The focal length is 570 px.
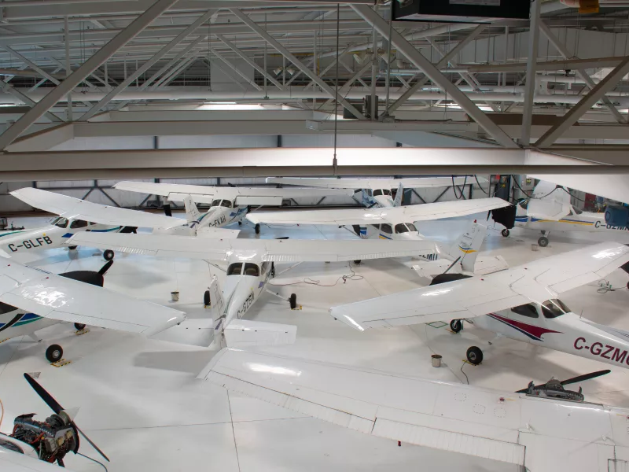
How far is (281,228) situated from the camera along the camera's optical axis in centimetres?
2464

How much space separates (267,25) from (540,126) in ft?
16.0

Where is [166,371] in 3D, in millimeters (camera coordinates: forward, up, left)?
(11225, -2722, 2978)

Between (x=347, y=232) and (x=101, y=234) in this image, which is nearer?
(x=101, y=234)

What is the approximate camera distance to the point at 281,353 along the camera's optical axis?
11792 mm

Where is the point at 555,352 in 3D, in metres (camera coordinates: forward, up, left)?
(12.60, -2.53, -5.24)

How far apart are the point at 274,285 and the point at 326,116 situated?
6.54 metres

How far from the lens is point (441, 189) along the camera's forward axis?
31416mm

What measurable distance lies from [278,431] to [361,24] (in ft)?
23.4

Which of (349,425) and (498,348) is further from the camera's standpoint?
(498,348)

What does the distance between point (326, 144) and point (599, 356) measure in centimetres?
2204

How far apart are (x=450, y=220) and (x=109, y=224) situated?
15827 mm

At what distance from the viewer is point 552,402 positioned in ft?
23.6

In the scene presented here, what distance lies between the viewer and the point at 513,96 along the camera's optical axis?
41.3 feet

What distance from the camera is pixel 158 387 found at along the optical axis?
10.6 m

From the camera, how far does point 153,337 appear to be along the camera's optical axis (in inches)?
374

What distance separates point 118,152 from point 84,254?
16.9m

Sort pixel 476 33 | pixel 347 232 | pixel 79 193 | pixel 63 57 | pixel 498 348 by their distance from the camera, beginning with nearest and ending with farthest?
pixel 476 33 → pixel 498 348 → pixel 63 57 → pixel 347 232 → pixel 79 193

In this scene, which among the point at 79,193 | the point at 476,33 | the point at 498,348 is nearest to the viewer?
the point at 476,33

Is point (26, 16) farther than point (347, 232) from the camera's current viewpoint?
No

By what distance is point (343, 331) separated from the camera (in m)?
13.4

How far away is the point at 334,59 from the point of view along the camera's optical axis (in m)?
18.1

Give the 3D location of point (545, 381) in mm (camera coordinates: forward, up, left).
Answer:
(11181, -2821, -4451)
